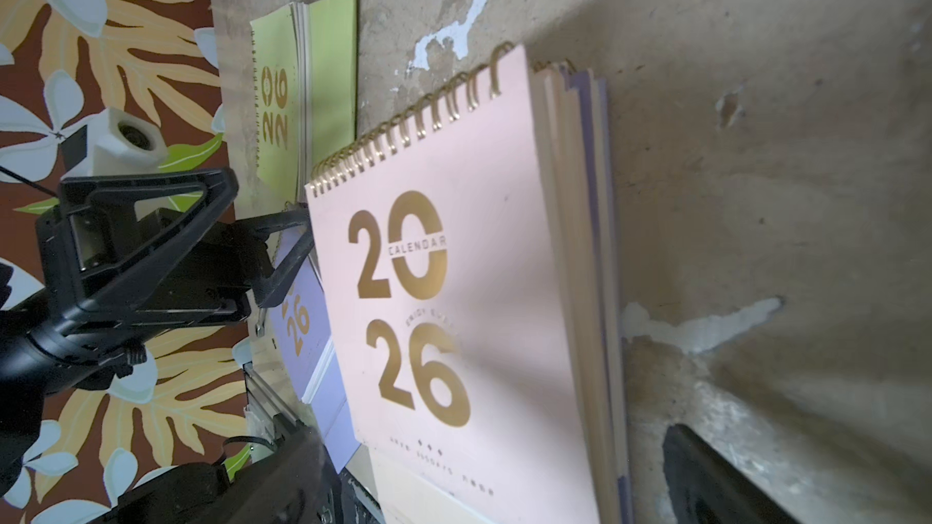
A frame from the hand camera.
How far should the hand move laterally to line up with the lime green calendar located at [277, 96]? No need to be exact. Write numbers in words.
left two hundred six millimetres
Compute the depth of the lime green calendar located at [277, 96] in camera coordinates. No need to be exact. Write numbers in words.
three hundred twenty-eight millimetres
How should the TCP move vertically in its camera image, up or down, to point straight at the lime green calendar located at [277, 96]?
up
